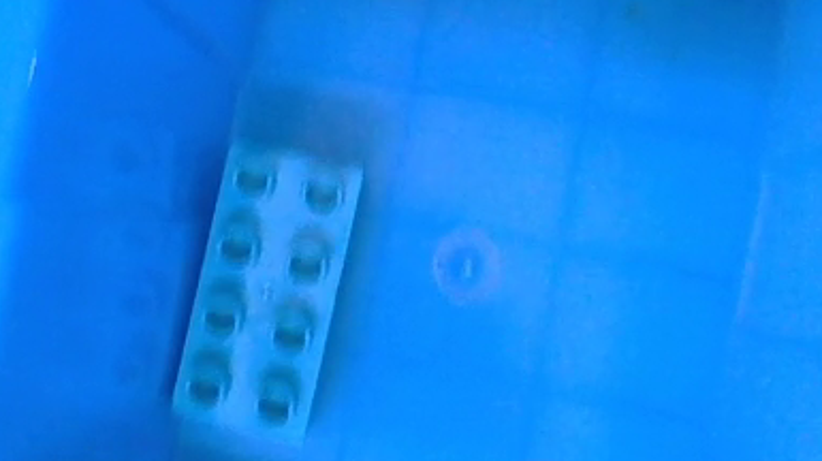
<question>Actual length of the light blue two-by-four brick, please. (Unit: centimeters)</question>
<answer>6.5</answer>
<question>To pick up the light blue two-by-four brick, how wide is it across (centimeters)?</question>
<answer>3.1</answer>
